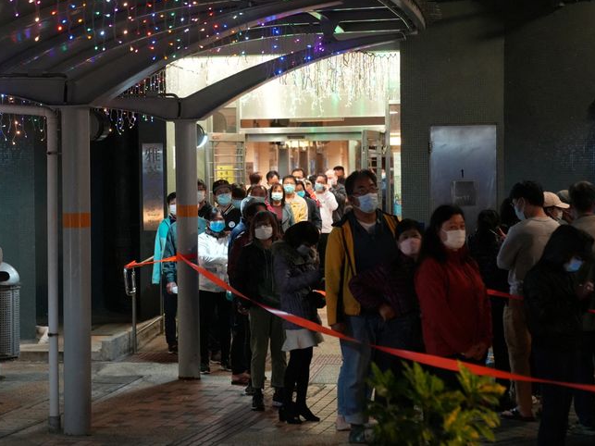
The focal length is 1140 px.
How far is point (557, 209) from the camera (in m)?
10.430
